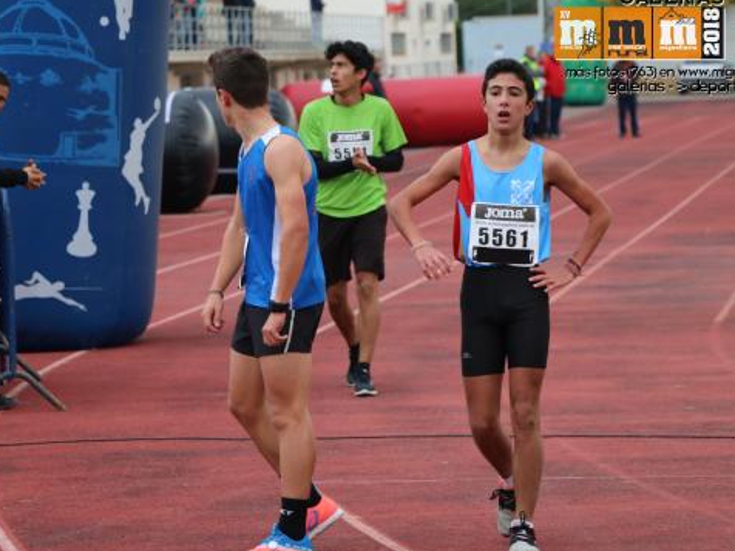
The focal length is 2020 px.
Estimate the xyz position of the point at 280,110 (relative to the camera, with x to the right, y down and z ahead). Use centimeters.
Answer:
(-126, -239, 2931)

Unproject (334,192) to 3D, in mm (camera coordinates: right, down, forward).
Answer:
(-191, -479, 11633)

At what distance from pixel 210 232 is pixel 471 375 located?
17.7m

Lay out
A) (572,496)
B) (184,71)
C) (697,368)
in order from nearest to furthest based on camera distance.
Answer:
1. (572,496)
2. (697,368)
3. (184,71)

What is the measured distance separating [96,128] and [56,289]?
1.14m

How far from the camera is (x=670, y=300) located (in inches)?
642

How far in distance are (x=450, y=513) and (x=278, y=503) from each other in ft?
2.45

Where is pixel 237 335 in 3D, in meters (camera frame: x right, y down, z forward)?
(-0.47, 0.22, 7.35)

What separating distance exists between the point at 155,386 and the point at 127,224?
2031 millimetres

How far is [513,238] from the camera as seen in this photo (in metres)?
7.28

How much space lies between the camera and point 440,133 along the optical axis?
1601 inches

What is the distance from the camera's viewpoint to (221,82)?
710 cm

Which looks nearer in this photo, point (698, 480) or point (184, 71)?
point (698, 480)

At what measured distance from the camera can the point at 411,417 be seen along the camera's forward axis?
35.3ft

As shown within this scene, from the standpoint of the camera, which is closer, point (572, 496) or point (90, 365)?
point (572, 496)

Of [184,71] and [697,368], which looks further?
[184,71]

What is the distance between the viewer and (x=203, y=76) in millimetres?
50408

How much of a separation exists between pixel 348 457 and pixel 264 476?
2.10 ft

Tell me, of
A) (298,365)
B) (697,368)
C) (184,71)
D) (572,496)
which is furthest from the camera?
(184,71)

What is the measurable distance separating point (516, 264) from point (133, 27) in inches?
272

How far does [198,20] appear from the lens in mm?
48815

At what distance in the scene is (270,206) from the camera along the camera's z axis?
280 inches

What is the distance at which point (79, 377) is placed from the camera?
1282 cm
